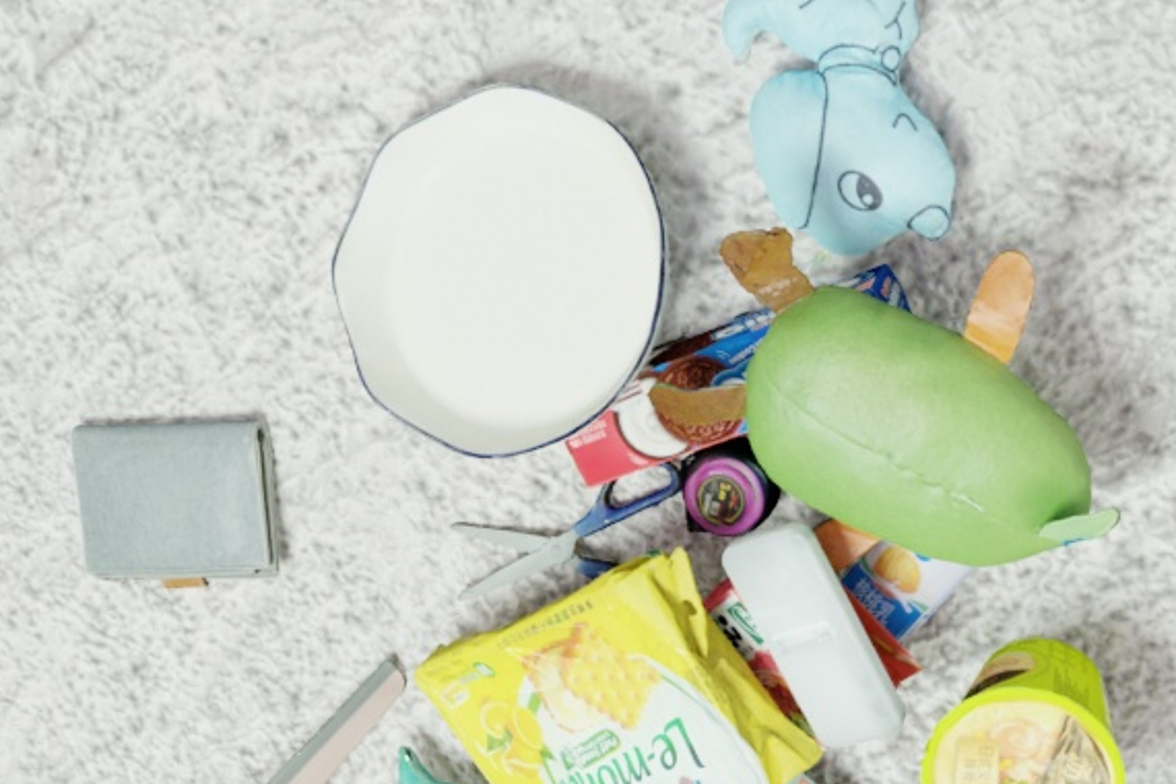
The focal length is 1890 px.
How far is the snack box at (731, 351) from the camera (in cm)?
107.6
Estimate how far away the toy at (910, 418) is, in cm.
99.2
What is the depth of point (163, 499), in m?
1.18
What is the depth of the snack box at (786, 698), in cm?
110.8
